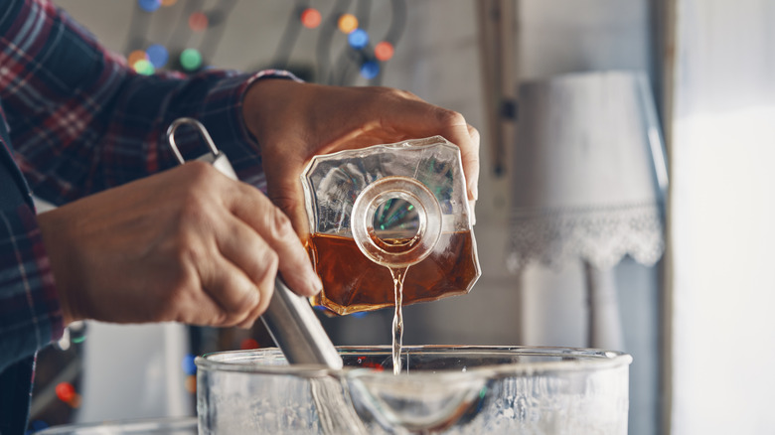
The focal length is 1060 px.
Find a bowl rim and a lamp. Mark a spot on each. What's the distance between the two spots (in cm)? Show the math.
Bowl rim: at (510, 368), depth ≈ 44.3 cm
Lamp: at (588, 183), depth ≈ 155.8 cm
Gap across the image ≈ 27.0 cm
Depth gap = 155.8 - 44.3 = 111.5 cm
Straight-line distance = √(gap across the image² + depth gap²) = √(27.0² + 111.5²) = 114.7 cm
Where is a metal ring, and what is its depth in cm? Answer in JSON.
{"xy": [198, 127], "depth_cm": 57.2}
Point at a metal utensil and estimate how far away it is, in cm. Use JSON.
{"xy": [282, 303], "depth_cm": 52.8}
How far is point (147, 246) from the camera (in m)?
0.497
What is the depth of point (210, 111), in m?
0.764
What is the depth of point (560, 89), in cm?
161.1
